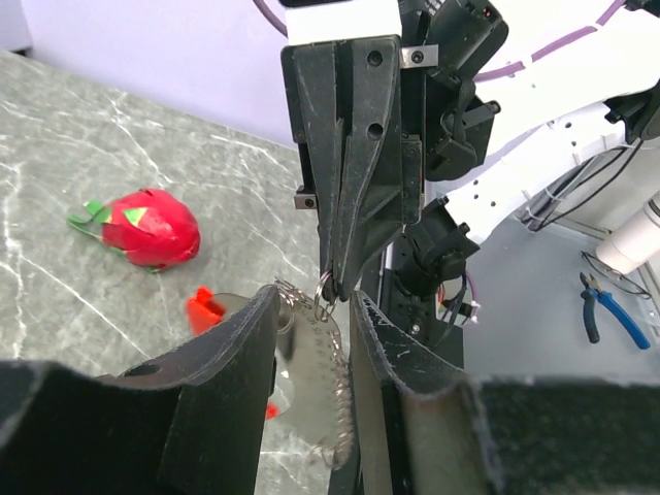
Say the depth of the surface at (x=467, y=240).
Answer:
485 millimetres.
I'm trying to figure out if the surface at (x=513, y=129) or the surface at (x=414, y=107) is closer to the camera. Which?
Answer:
The surface at (x=414, y=107).
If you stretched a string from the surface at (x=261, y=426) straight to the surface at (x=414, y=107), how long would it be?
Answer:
178 millimetres.
